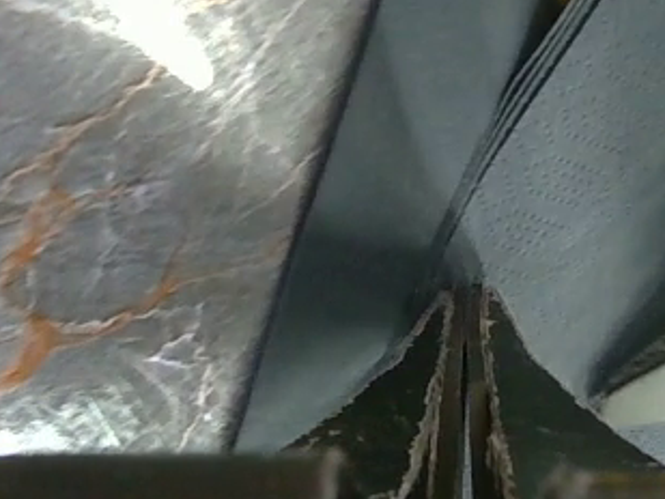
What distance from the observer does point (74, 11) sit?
3.47 inches

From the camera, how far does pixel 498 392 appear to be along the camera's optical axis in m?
0.10

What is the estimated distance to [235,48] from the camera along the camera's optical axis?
3.96 inches

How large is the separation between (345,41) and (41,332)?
0.05 metres

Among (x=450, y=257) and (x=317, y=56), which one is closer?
(x=317, y=56)

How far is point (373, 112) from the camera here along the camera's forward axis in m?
0.12

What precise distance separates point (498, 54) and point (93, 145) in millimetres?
62

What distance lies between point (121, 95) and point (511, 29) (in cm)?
6.0

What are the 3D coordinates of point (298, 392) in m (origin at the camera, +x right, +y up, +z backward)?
(-0.005, -0.023, -0.141)

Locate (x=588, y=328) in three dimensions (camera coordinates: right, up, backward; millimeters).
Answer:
(56, -17, -181)

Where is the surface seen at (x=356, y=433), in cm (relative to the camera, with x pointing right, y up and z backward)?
(0.3, -1.9, -8.8)

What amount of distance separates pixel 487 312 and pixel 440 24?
0.146 ft

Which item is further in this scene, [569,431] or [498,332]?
[498,332]

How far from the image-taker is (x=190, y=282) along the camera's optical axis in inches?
4.56

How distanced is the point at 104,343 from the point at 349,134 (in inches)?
1.63

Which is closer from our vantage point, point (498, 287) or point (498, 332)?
point (498, 332)

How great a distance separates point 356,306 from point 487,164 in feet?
0.10

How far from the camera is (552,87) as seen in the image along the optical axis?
137 mm

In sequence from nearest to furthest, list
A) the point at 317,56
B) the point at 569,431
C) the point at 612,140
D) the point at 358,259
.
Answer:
the point at 569,431 < the point at 317,56 < the point at 358,259 < the point at 612,140

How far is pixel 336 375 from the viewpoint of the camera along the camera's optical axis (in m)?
0.15

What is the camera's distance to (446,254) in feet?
0.48

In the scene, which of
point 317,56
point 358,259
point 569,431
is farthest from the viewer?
point 358,259

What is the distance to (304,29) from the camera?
10.4 centimetres
